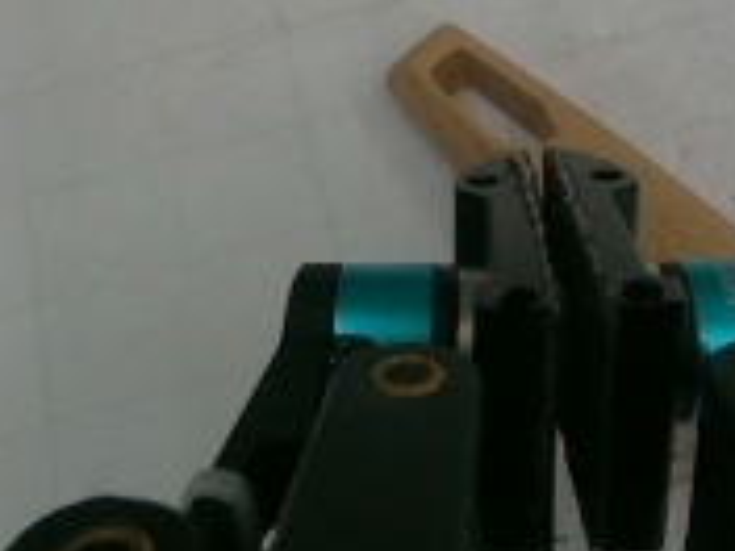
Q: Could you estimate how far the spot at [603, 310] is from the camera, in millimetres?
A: ~73 mm
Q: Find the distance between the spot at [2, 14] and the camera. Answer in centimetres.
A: ~17 cm
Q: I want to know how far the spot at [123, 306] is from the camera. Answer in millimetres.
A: ~146 mm
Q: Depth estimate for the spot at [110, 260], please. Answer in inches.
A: ~6 in
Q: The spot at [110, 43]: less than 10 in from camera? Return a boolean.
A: True
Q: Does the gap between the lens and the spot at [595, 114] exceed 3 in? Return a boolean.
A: True
